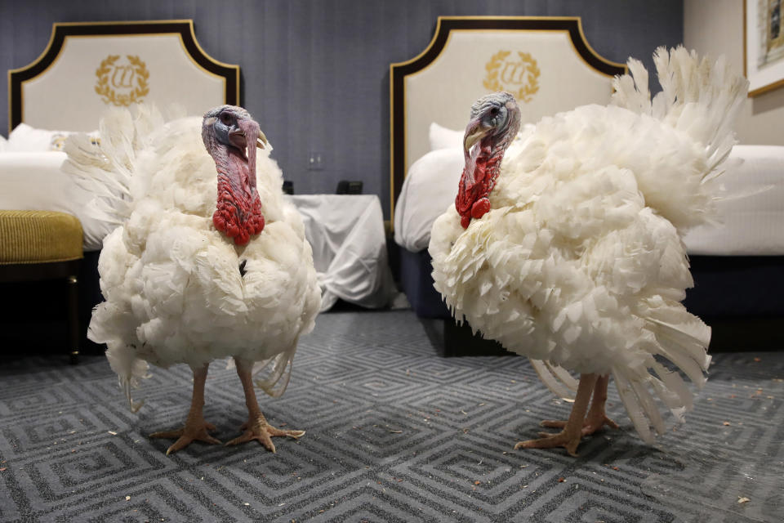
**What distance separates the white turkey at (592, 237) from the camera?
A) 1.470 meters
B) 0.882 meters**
A

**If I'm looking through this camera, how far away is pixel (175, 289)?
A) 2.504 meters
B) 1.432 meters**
B

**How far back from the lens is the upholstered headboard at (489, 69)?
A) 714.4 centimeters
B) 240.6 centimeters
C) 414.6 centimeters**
C

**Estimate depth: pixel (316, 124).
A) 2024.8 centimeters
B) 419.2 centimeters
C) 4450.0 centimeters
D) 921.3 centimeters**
B

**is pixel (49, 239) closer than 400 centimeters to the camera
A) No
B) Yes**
B

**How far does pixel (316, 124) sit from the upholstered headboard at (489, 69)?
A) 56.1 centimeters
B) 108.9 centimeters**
B

